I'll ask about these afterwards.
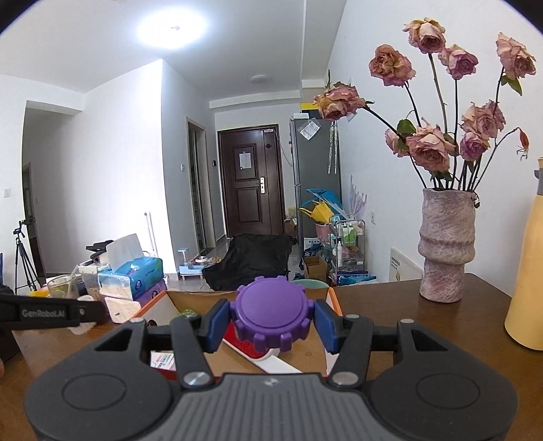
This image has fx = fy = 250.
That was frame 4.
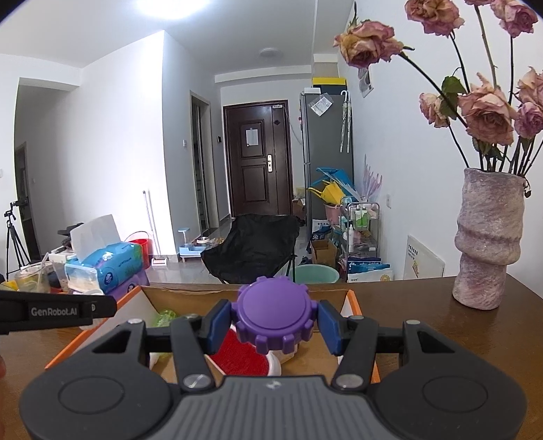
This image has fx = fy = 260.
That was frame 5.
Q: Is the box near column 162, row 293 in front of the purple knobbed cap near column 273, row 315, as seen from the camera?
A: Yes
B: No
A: B
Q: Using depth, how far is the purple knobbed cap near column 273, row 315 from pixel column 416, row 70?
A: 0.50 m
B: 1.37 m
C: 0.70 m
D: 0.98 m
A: B
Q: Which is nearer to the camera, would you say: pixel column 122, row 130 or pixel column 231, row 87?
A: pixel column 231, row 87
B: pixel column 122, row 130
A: B
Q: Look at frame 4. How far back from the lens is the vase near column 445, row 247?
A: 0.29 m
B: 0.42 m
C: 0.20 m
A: B
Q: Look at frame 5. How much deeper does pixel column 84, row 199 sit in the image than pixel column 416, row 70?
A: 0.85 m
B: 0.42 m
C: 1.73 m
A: C
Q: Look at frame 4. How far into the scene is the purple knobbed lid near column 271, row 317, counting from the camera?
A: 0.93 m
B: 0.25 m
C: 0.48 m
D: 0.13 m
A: D
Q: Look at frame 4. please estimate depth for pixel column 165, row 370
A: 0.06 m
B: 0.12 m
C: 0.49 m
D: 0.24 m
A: D
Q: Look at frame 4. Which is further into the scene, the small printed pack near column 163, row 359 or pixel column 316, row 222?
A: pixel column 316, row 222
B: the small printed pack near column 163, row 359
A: A
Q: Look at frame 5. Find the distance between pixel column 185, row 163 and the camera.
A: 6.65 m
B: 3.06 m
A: B
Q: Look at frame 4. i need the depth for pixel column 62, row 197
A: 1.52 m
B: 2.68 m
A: B
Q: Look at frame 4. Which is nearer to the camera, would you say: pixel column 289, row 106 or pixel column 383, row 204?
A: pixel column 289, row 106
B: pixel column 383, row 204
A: B
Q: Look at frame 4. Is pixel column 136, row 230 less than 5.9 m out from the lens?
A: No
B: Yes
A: B
